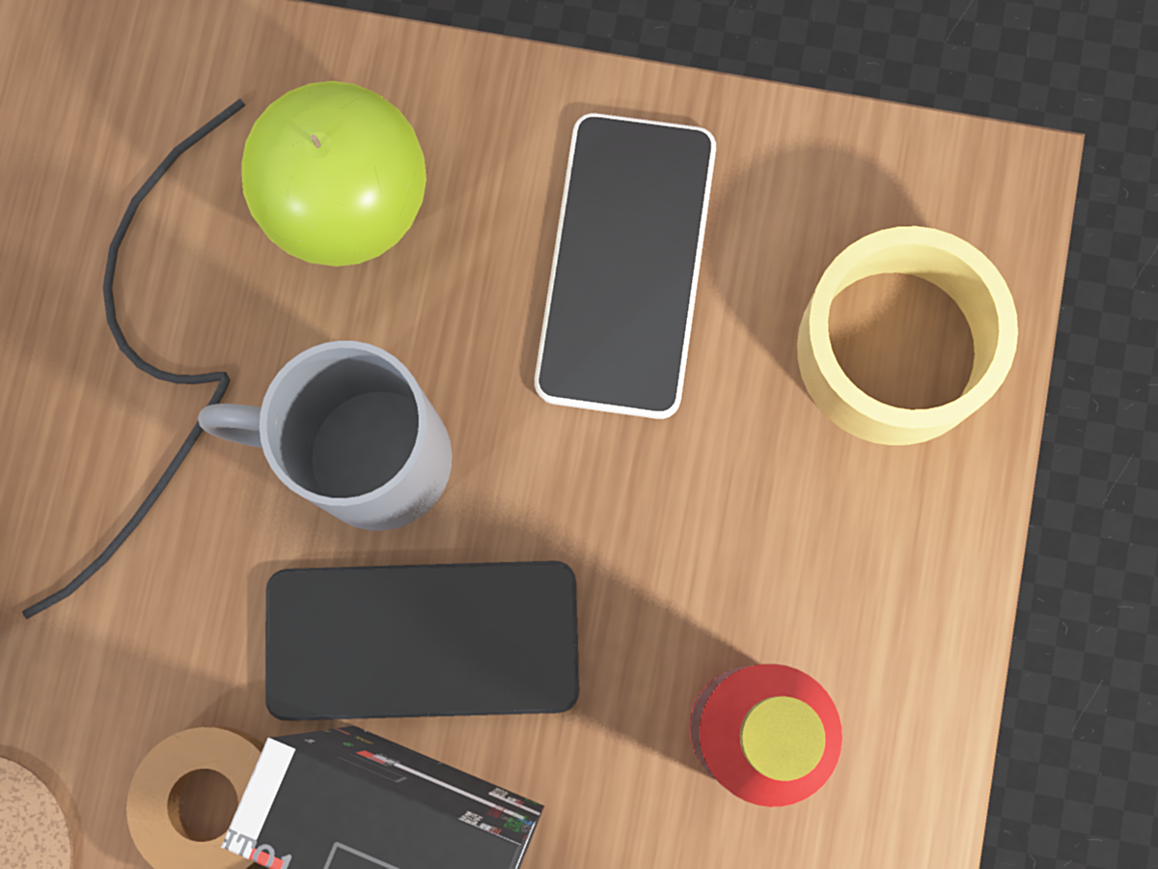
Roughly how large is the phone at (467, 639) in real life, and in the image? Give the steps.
Physical span ≈ 14.3 cm
Endpoints: (266, 645), (577, 636)
Span in the image = √((577 - 266)² + (645 - 636)²) = 311 px
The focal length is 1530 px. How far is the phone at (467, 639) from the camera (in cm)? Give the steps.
Distance = focal length × physical span / span in the image = 1530 × 14.3 / 311 = 70.4 cm
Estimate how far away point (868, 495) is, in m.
0.715
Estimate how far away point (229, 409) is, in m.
0.641
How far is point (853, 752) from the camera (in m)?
0.696
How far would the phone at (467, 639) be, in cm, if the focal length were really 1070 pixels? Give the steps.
Distance = focal length × physical span / span in the image = 1070 × 14.3 / 311 = 49.2 cm
